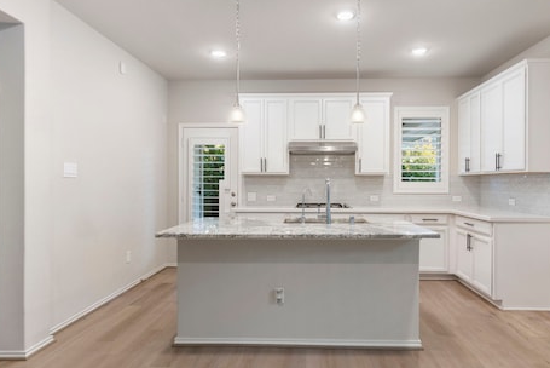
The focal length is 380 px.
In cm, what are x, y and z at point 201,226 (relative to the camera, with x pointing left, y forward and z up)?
(56, 296, -33)

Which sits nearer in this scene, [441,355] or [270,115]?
[441,355]

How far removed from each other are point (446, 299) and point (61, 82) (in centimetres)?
432

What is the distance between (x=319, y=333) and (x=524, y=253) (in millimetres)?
2319

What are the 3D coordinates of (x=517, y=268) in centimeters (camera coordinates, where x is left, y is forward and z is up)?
(-244, 367, -84)

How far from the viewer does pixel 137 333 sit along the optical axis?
322 cm

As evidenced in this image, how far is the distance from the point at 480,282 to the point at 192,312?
9.98 feet

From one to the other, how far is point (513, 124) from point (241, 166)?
10.7ft

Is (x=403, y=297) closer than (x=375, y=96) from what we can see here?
Yes

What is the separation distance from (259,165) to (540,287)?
349cm

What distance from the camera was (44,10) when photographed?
3.00m

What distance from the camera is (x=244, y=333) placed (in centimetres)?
293

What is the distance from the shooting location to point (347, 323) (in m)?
2.87

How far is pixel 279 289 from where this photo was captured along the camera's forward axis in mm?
2900

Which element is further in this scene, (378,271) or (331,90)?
(331,90)

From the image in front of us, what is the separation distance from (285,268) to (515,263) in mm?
2449

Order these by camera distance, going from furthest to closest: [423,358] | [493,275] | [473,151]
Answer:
[473,151] → [493,275] → [423,358]

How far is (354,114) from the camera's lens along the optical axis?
3.16m

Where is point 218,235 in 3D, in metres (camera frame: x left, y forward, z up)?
(0.38, 2.59, -0.35)

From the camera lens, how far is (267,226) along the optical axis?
2911 millimetres

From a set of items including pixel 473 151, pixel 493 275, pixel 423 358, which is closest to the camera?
pixel 423 358

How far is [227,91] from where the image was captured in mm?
5573

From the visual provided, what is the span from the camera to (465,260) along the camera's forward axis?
4390 millimetres
